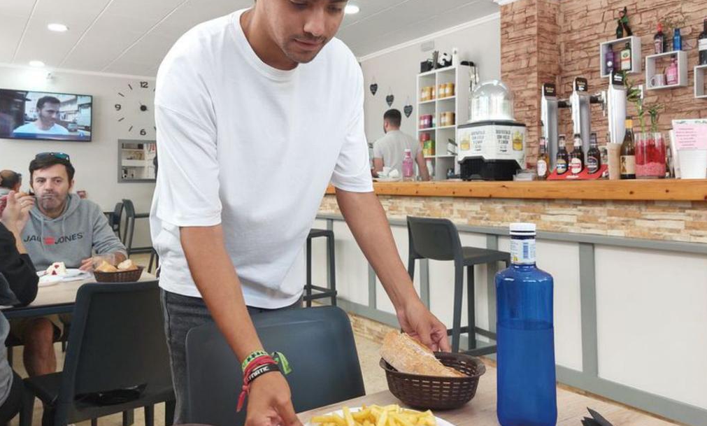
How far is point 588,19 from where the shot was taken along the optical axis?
5308mm

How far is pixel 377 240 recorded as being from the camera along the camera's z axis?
1266 mm

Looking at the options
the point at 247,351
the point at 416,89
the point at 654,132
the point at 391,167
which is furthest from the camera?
the point at 416,89

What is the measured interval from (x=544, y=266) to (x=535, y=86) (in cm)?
299

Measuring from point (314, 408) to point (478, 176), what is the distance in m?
2.43

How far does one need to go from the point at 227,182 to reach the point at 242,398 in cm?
45

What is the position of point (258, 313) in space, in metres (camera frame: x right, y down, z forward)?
(-0.20, 0.21, 1.27)

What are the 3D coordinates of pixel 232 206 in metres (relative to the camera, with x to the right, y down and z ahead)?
(-0.23, -0.01, 1.16)

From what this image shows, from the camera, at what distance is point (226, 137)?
1126 mm

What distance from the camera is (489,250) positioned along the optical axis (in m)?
2.98

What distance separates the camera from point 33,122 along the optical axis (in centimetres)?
803

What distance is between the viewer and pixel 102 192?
8534 millimetres

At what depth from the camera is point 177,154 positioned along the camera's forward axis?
1.05 m

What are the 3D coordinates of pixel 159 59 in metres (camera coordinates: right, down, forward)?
(-2.49, -1.97, 7.77)

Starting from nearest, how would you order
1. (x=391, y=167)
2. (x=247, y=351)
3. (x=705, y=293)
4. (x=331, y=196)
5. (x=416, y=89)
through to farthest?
(x=247, y=351) → (x=705, y=293) → (x=331, y=196) → (x=391, y=167) → (x=416, y=89)

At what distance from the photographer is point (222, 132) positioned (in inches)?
44.1

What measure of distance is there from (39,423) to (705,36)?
16.2 feet

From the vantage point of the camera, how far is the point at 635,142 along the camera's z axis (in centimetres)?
290

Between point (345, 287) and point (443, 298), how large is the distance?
37.6 inches

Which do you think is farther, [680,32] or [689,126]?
[680,32]

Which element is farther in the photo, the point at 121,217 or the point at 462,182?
the point at 121,217

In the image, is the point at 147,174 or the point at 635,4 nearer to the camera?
the point at 635,4

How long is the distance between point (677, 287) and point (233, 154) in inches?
77.2
